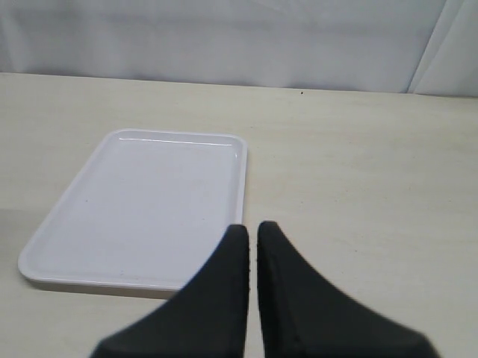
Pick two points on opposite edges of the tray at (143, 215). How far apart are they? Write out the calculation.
Actual size ≈ 19.2 cm
Edge pixels: (56, 204), (241, 215)
Size in pixels = √((241 - 56)² + (215 - 204)²) = 185 px
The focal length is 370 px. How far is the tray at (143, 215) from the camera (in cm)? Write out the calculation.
Depth = focal length × actual size / size in pixels = 370 × 19.2 / 185 = 38.4 cm
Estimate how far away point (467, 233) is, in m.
0.381
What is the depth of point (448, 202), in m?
0.421
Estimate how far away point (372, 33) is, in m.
0.606
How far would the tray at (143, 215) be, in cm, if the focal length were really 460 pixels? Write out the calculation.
Depth = focal length × actual size / size in pixels = 460 × 19.2 / 185 = 47.7 cm
